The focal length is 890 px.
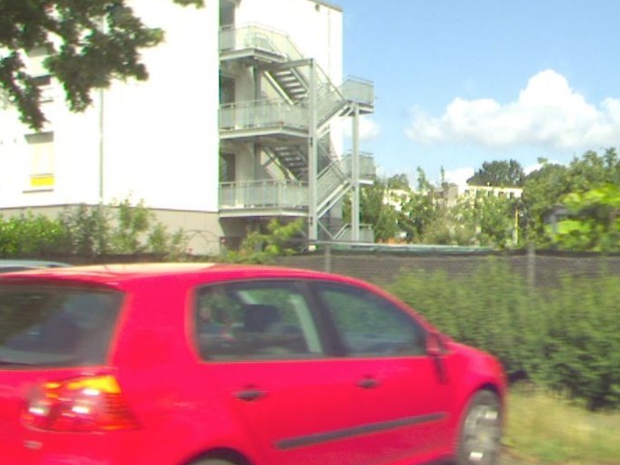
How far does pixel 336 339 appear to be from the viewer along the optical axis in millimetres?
4967

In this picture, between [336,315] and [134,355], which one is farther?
[336,315]

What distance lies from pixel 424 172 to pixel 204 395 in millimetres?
43616

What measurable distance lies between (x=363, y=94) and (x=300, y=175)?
4027mm

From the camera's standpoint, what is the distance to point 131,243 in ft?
57.1

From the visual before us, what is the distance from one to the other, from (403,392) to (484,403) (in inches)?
40.1

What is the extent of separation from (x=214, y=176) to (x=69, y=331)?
29883 mm

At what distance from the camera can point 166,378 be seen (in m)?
4.09

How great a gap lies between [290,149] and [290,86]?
2.50 meters

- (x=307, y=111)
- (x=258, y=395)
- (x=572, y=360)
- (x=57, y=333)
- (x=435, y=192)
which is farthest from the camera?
(x=435, y=192)

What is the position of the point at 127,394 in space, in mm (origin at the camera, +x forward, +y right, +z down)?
(3926, -743, 655)

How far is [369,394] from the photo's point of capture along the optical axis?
198 inches

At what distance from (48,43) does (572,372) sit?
729 cm

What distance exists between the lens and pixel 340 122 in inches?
1565

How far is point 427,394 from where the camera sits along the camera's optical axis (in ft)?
18.0

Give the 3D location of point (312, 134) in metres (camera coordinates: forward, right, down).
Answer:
(33.41, 0.20, -3.46)

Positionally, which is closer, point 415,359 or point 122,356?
point 122,356

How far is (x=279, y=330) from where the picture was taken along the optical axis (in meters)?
4.97

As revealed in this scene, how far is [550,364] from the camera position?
8.97 meters

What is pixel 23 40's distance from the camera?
12831 mm

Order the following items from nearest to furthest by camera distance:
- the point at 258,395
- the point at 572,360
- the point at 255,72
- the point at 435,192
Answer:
the point at 258,395, the point at 572,360, the point at 255,72, the point at 435,192

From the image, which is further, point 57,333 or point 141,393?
point 57,333

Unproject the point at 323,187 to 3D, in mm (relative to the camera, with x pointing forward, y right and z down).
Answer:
(33946, 598, -1637)
